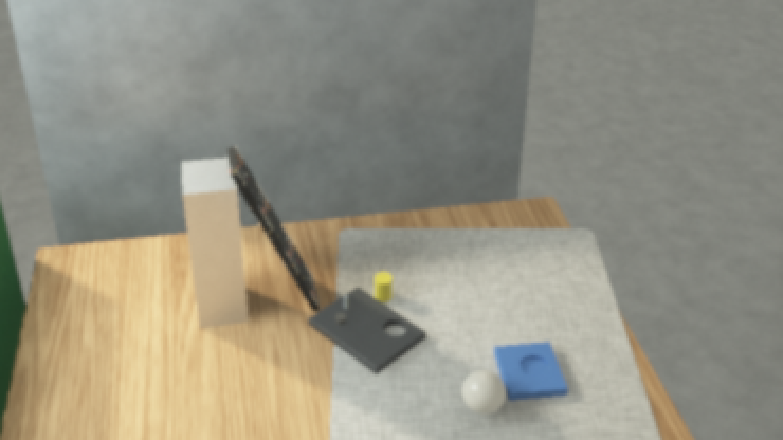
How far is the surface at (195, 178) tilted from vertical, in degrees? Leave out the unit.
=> 90
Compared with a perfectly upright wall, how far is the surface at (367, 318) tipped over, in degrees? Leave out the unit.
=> 90
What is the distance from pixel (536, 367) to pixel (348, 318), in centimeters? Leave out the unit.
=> 21.2
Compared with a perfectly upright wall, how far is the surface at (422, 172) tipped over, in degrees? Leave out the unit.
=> 0
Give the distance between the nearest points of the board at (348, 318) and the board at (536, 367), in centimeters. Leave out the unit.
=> 7.5
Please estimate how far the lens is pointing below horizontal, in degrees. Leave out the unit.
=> 37
